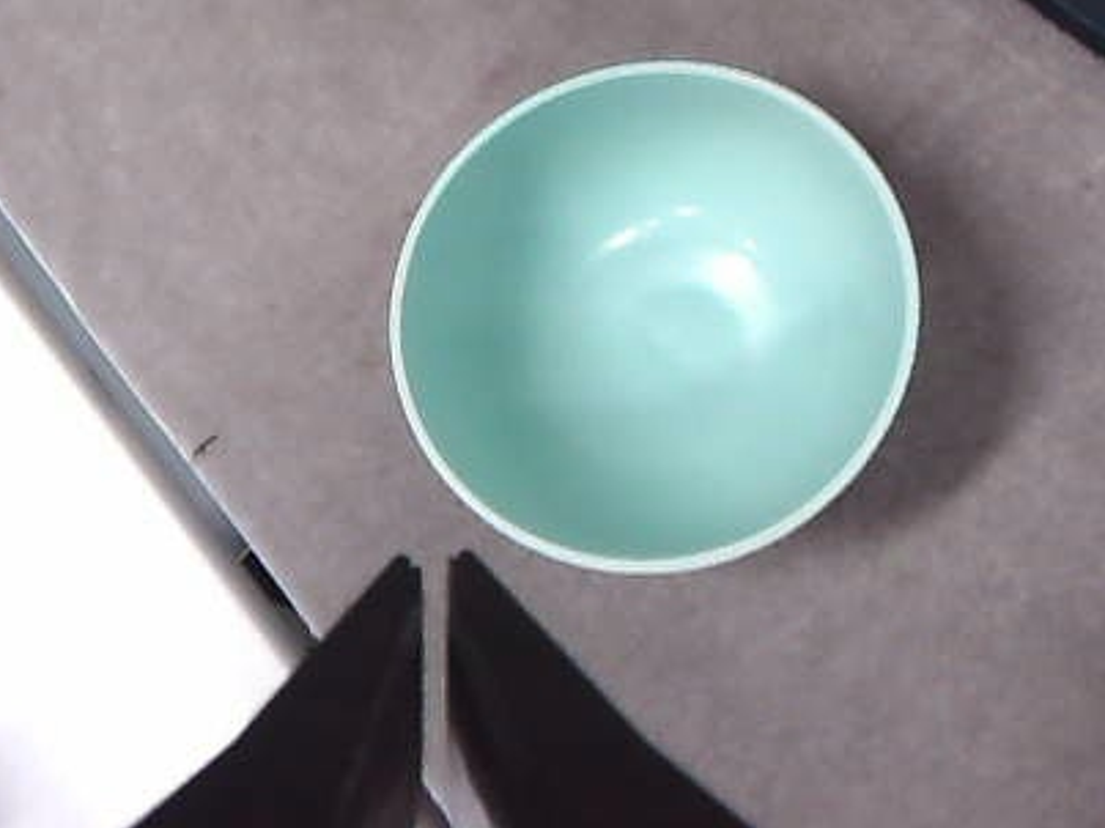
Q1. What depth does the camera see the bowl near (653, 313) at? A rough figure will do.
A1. It's about 33 cm away.

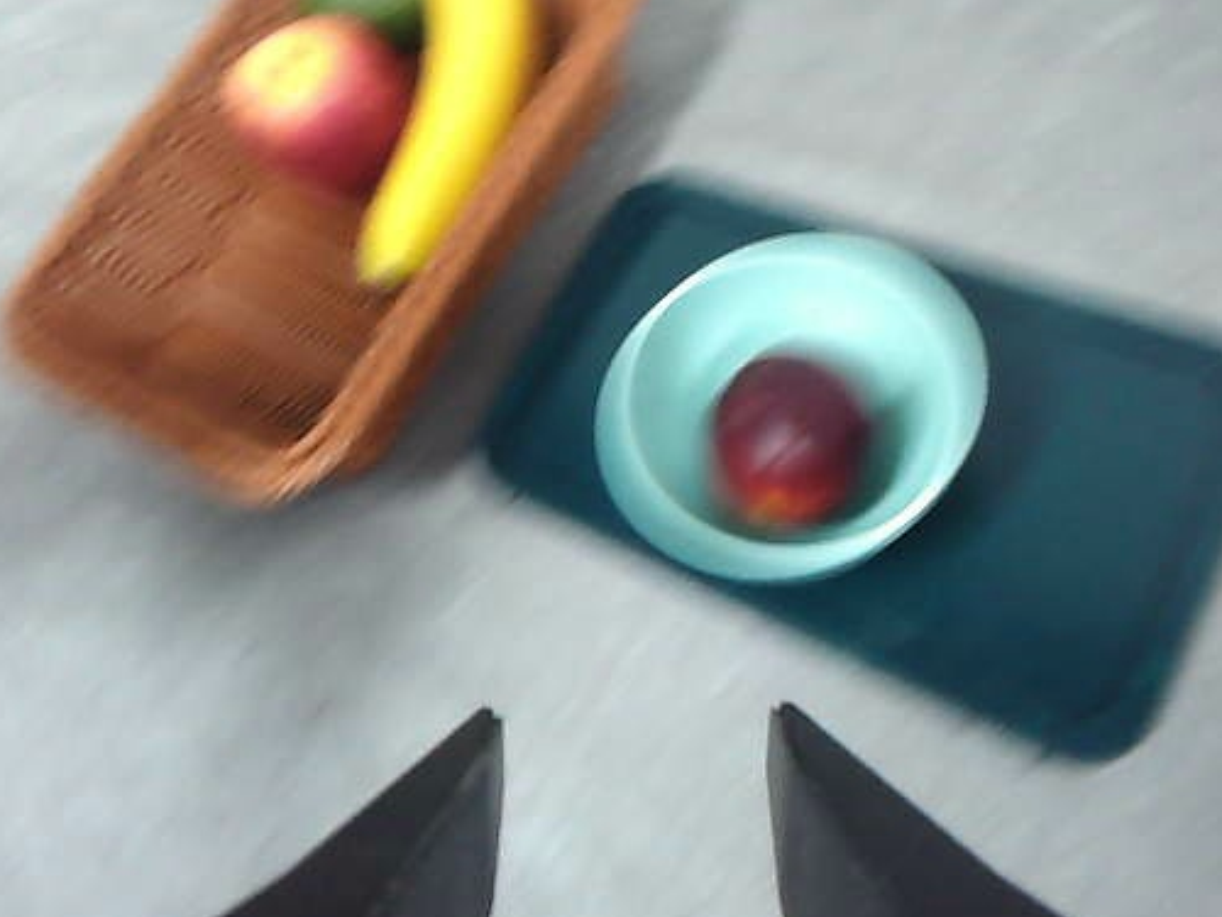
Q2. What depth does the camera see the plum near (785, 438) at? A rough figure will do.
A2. It's about 36 cm away.

